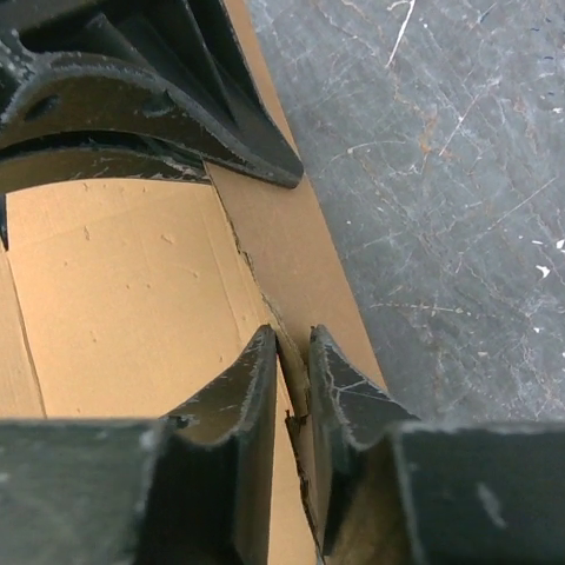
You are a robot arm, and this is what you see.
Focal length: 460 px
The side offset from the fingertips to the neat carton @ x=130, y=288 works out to 13.4 centimetres to the left.
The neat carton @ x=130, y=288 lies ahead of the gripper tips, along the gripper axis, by 14.9 centimetres.
